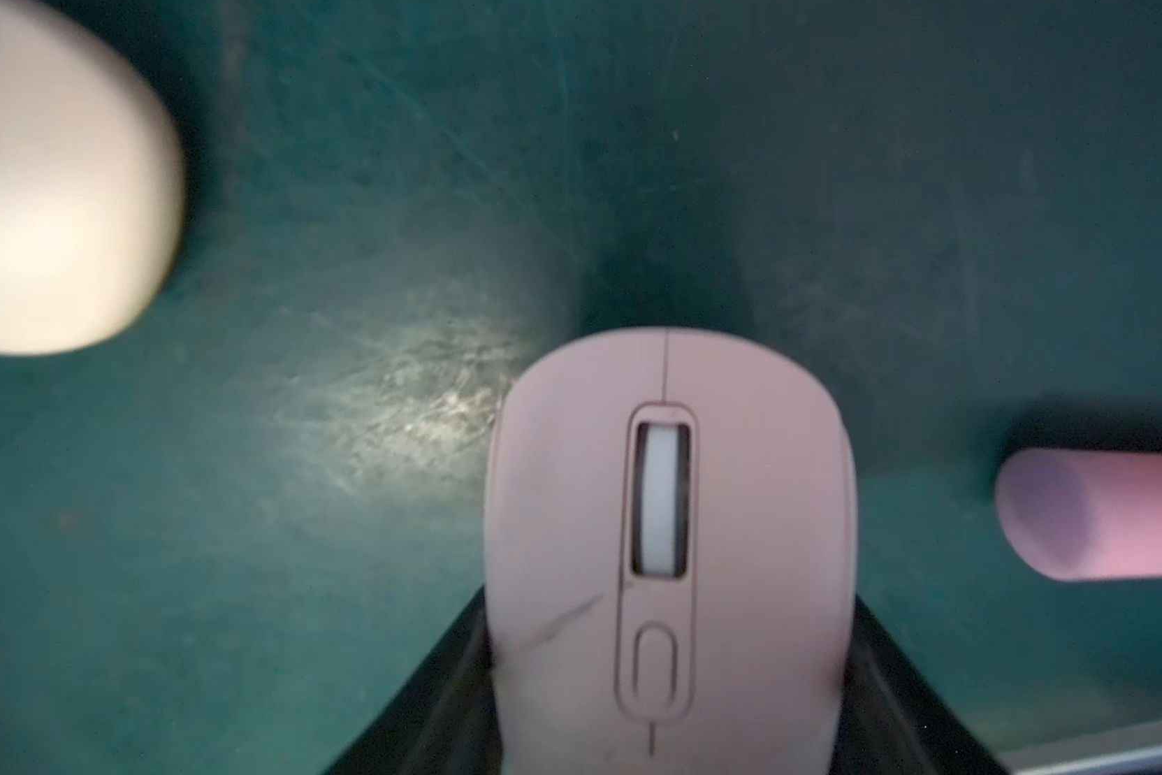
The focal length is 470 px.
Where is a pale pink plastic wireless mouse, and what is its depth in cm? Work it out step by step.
Position in the image: (669, 490)
Edges: (485, 551), (854, 551)
Apparent span = 854 − 485 = 369 px
True span ≈ 6.0 cm
Distance from the camera = focal length × true span ÷ apparent span = 470 × 6.0 ÷ 369 = 7.6 cm
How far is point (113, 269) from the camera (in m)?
0.082
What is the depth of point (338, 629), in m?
0.125
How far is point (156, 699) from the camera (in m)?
0.127
